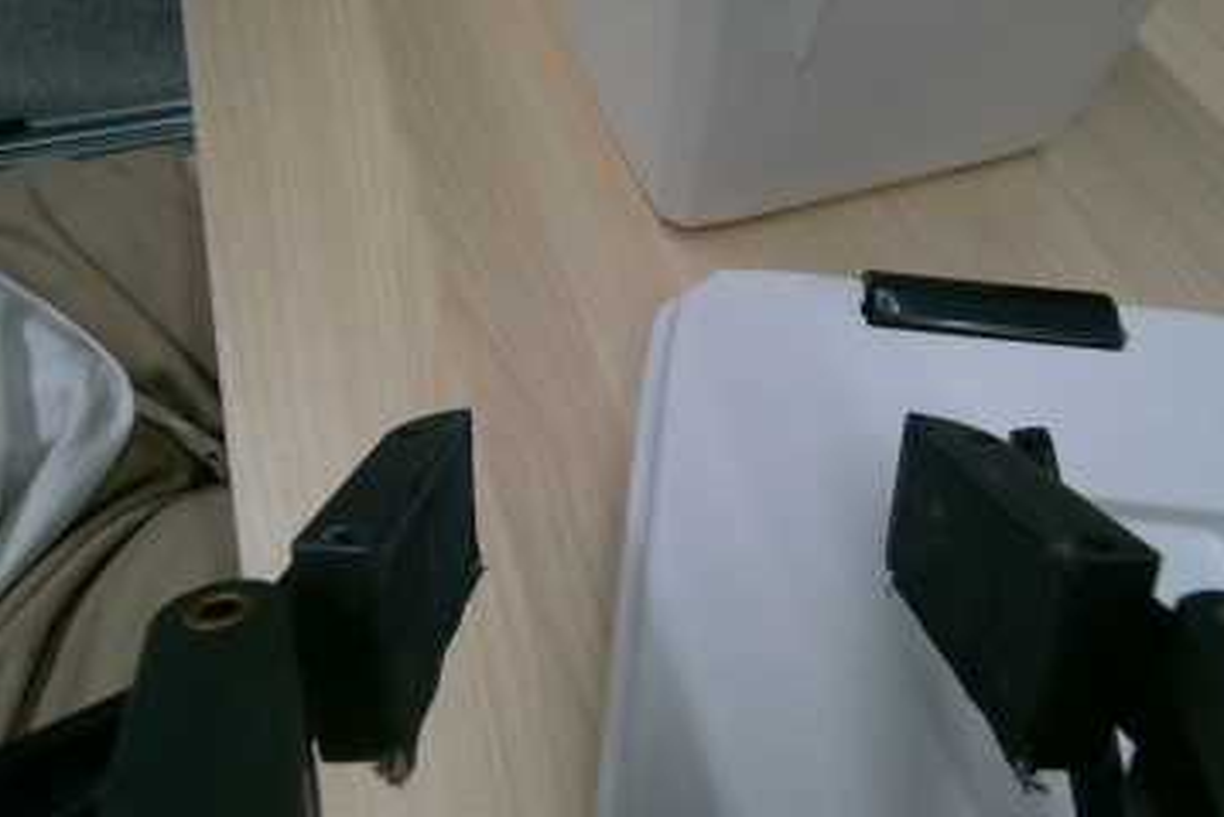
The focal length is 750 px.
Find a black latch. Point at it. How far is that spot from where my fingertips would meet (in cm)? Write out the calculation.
Where the fingertips would meet: at (669, 449), depth ≈ 11.2 cm
Black latch: at (989, 309), depth ≈ 19.7 cm
Ahead = object depth - fingertip depth = 19.7 - 11.2 = 8.5 cm
Right of the fingertips ≈ 9.2 cm
Down from the fingertips ≈ -3.2 cm
Total distance = √(ahead² + right² + down²) = √(8.5² + 9.2² + (-3.2)²) = 12.9 cm
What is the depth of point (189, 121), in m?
1.104
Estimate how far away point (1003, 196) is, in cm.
26.1
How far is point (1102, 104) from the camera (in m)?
0.287
